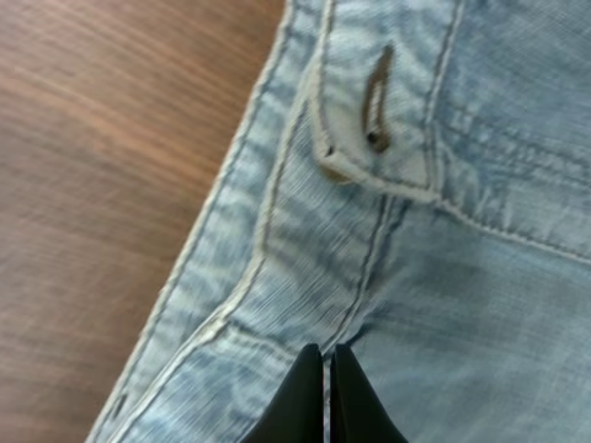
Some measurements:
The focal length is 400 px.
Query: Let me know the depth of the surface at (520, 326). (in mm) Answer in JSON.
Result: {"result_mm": 163}
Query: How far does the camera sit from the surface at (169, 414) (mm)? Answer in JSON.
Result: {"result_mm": 145}
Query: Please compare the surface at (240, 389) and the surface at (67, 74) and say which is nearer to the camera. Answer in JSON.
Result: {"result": "surface at (67, 74)"}
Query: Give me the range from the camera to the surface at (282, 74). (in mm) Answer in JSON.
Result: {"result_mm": 124}
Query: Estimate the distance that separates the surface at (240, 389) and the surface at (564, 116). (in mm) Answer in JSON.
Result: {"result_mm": 157}
